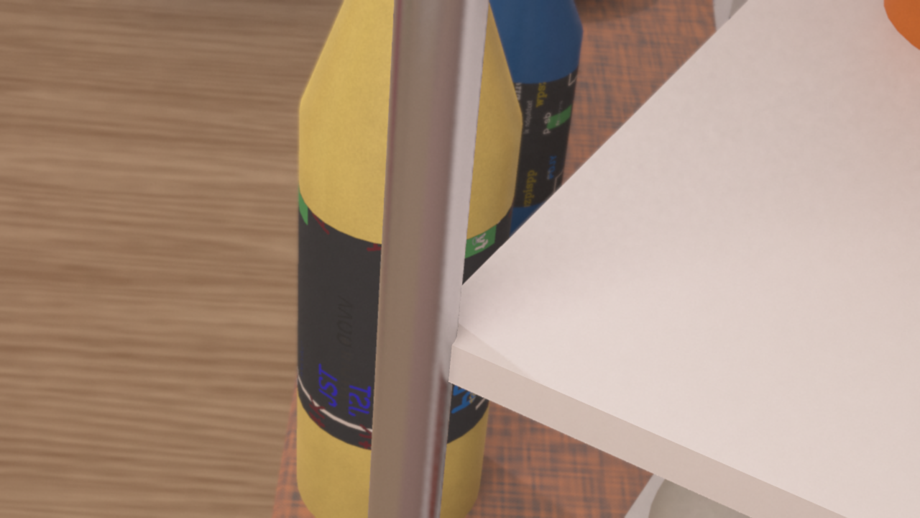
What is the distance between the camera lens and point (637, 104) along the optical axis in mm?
664

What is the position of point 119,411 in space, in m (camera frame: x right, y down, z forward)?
(-0.349, 0.156, 1.425)

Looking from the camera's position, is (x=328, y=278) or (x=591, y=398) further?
(x=328, y=278)

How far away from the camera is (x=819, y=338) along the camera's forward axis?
0.24 metres

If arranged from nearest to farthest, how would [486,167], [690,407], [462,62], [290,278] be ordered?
[462,62]
[690,407]
[486,167]
[290,278]

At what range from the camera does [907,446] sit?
0.717 feet

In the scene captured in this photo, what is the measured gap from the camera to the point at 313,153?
0.36 m

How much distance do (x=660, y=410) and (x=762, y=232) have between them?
0.188ft

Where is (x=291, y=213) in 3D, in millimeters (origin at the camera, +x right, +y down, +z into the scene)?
(-209, -57, 1729)

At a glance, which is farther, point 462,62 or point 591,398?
point 591,398

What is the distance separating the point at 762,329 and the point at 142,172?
160.8 cm

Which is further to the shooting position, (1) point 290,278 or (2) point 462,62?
(1) point 290,278

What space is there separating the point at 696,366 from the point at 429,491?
5.3cm

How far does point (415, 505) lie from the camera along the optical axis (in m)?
0.25

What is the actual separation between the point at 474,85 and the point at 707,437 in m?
0.07

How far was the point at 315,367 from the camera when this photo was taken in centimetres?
40.3

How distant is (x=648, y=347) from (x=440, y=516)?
21.2 cm

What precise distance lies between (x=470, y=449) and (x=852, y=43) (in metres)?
0.17

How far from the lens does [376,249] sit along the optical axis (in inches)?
14.37

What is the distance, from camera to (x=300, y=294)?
1.312 feet

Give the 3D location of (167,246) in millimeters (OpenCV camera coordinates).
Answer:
(-348, -15, 1655)

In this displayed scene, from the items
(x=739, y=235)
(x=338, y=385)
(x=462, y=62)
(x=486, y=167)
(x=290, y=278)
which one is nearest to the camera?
(x=462, y=62)

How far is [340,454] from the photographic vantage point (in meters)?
0.41
